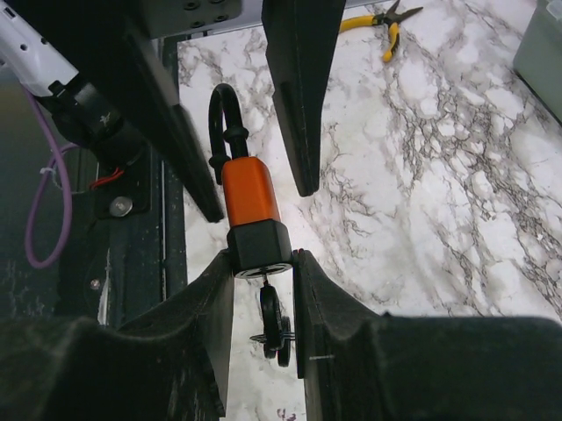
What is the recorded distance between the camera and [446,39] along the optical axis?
53.6 centimetres

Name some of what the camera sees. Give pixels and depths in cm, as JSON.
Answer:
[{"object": "key", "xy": [272, 316], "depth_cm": 12.5}]

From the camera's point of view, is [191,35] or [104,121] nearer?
[104,121]

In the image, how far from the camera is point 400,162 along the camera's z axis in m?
0.441

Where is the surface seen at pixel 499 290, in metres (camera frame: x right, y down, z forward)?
(0.227, 0.082, 0.358)

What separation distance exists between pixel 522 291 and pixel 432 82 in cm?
31.0

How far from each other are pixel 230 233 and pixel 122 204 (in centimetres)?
37.7

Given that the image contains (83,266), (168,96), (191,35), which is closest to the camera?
(168,96)

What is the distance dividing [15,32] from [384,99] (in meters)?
0.428

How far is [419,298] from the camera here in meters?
0.363

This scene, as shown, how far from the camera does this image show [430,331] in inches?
1.31

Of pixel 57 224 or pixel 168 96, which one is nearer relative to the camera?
pixel 168 96

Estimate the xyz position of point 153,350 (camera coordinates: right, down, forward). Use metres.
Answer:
(-0.019, 0.020, 0.049)

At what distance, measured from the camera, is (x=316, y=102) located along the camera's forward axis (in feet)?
0.385

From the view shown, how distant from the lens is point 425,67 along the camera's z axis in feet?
1.681

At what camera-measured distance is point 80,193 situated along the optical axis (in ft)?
1.521

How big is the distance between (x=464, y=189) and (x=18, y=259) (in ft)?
1.833

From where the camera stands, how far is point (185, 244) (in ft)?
1.382
